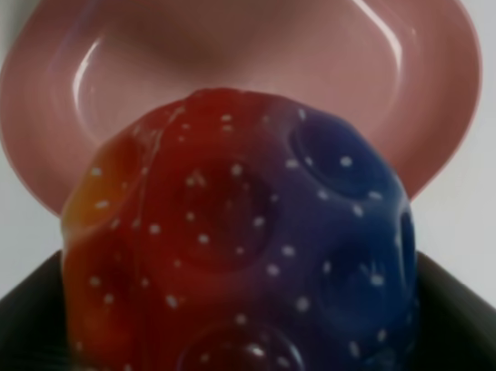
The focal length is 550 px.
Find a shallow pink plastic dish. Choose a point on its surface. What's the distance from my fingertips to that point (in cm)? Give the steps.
Where the fingertips would meet: at (236, 291), depth ≈ 12.0 cm
Shallow pink plastic dish: at (336, 24), depth ≈ 17.6 cm
Ahead = object depth - fingertip depth = 17.6 - 12.0 = 5.6 cm
Right of the fingertips ≈ 3.3 cm
Down from the fingertips ≈ -7.1 cm
Straight-line distance = √(ahead² + right² + down²) = √(5.6² + 3.3² + (-7.1)²) = 9.6 cm
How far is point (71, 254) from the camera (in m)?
0.091
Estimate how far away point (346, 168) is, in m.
0.094
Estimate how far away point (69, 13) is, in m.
0.170
